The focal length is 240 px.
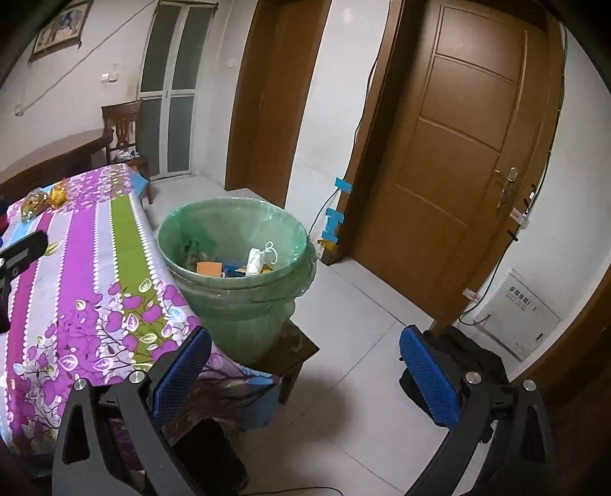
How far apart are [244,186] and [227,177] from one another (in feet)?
0.749

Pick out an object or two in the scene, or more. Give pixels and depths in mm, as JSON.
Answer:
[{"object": "tiled floor", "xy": [363, 401], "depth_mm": 841}]

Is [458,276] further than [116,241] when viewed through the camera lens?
Yes

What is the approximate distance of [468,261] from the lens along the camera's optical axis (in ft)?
3.518

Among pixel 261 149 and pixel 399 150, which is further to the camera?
pixel 261 149

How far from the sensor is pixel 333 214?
136.2cm

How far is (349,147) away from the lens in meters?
1.158

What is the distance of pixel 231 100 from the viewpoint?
1731 mm

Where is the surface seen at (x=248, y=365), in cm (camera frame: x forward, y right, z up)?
(44.6, -11.9, -22.0)

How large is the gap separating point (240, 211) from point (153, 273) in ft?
0.820

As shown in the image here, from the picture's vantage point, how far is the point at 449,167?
1002 millimetres

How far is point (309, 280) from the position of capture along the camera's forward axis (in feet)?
1.181

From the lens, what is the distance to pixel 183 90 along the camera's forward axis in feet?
5.655

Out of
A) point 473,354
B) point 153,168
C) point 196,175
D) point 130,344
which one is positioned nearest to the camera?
point 130,344

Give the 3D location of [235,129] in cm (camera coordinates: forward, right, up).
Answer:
(185.2, -63.9, 119.6)

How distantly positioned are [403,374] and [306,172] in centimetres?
128.3

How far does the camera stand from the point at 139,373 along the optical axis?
0.060 m

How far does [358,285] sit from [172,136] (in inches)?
94.07
